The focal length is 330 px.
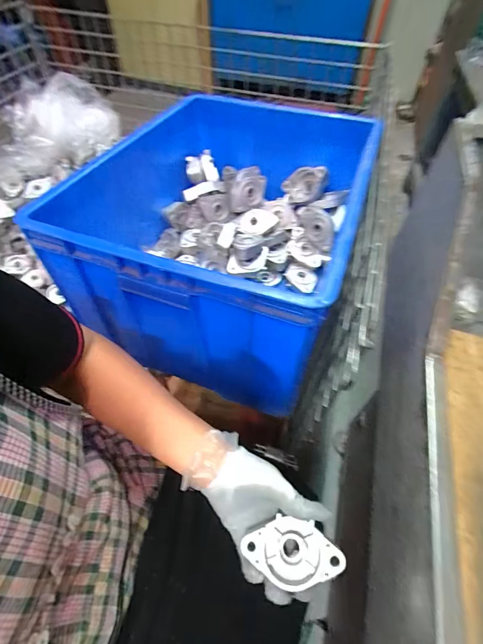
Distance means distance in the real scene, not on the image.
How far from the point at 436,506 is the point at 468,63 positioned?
6.739 feet

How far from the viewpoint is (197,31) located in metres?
0.97

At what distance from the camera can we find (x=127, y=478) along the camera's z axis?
0.45m

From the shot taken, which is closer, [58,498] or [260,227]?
[58,498]

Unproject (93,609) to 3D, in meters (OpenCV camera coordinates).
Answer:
(-0.147, 0.284, 0.332)

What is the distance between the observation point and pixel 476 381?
348 millimetres

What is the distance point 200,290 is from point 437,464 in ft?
0.93

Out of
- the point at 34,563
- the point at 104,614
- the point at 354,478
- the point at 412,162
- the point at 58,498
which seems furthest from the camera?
the point at 412,162

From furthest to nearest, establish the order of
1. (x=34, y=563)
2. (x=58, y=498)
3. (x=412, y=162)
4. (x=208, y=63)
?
(x=412, y=162) → (x=208, y=63) → (x=58, y=498) → (x=34, y=563)

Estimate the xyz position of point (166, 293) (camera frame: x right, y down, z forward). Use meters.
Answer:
(-0.089, -0.035, 0.393)

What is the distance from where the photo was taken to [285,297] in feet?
1.10

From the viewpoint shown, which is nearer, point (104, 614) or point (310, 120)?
point (104, 614)

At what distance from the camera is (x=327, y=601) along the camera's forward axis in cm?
85.6

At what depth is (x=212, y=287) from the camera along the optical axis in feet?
1.25

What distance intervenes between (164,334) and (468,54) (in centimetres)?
197.4

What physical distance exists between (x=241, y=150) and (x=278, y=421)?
2.264 feet

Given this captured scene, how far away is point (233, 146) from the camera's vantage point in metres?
0.80

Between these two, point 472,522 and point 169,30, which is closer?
point 472,522

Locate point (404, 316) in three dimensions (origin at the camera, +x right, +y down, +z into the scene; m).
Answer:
(0.211, -0.008, 0.430)

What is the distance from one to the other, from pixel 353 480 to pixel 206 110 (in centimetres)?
103.0

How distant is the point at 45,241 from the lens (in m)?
0.43

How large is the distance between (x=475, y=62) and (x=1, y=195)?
205.9 centimetres

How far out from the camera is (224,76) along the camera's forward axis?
1.06 metres
